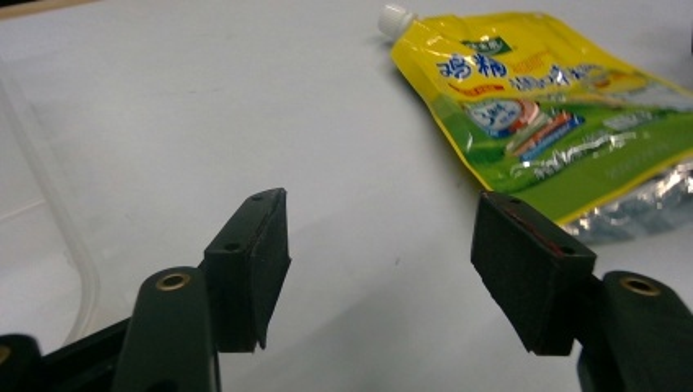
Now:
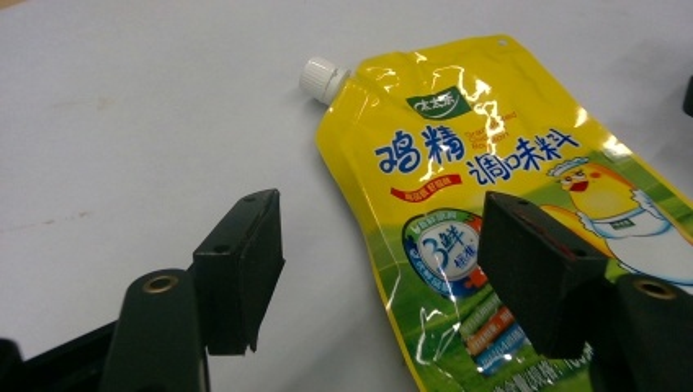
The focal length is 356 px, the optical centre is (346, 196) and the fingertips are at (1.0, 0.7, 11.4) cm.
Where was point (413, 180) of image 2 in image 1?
[466, 83]
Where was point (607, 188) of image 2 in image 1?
[626, 82]
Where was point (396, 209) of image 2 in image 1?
[453, 93]
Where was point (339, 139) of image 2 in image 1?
[409, 53]
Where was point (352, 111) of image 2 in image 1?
[419, 39]
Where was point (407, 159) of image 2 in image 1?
[461, 71]
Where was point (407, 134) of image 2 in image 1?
[461, 57]
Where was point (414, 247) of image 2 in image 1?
[468, 111]
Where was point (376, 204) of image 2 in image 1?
[439, 85]
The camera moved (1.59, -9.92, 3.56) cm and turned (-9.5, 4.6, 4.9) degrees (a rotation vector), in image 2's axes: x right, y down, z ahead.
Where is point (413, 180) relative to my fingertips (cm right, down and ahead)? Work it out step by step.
Match in image 1: (466, 83)
Lens distortion: small
With the camera's turn undone = (466, 83) rotated by (9.5, -4.6, -4.9) degrees = (429, 8)
Disparity in y = 8 − 180 = -172 px
Pixels from centre = 8 − 196 = -188 px
Depth = (focal length × move down − pixels from centre × move ahead) ÷ disparity = (356 × (-9.92) − (-188) × 3.56) ÷ (-172) = (-3531.52 − (-669.28)) ÷ (-172) = -2862.24 ÷ (-172) = 16.6 cm
Right of the camera = (x − centre x) × depth ÷ focal length = (413 − 346) × 16.6 ÷ 356 = 3.1 cm
Down from the camera = (y − centre y) × depth ÷ focal length = (180 − 196) × 16.6 ÷ 356 = -0.7 cm
From the fingertips = (right, down, depth) − fingertips = (3.1, -0.7, 16.6) − (1.0, 0.7, 11.4) = (2.1, -1.4, 5.2) cm
Between the fingers? no
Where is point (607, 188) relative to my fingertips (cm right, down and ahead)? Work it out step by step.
Match in image 1: (626, 82)
Lens distortion: small
With the camera's turn undone = (626, 82) rotated by (9.5, -4.6, -4.9) degrees = (588, -2)
Disparity in y = -2 − 188 = -190 px
Pixels from centre = -2 − 196 = -198 px
Depth = (focal length × move down − pixels from centre × move ahead) ÷ disparity = (356 × (-9.92) − (-198) × 3.56) ÷ (-190) = (-3531.52 − (-704.88)) ÷ (-190) = -2826.64 ÷ (-190) = 14.9 cm
Right of the camera ≈ 11.1 cm
Down from the camera ≈ -0.3 cm
From the fingertips = (right, down, depth) − fingertips = (11.1, -0.3, 14.9) − (1.0, 0.7, 11.4) = (10.1, -1.0, 3.5) cm
Between the fingers? no
